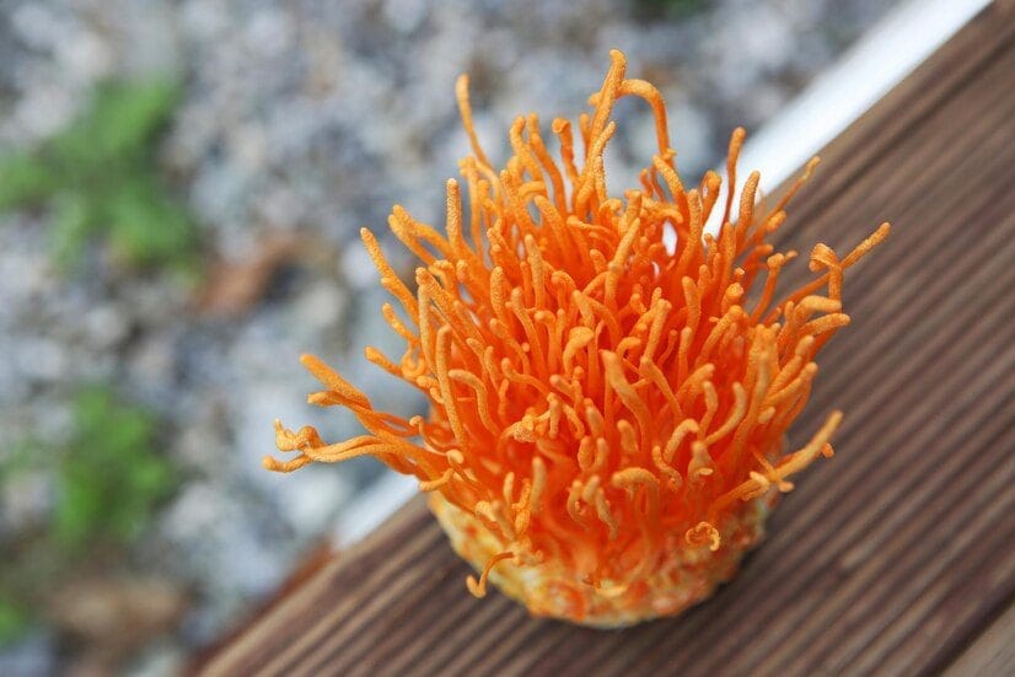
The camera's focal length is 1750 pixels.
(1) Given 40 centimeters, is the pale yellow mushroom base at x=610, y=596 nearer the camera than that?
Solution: Yes.
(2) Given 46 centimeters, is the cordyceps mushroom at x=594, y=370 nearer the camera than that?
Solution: Yes.
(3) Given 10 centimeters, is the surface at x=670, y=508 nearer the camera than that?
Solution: No.
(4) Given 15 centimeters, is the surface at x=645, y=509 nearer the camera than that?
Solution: No.
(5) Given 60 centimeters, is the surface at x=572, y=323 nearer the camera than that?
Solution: Yes.
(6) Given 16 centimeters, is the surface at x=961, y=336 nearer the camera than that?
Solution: No.
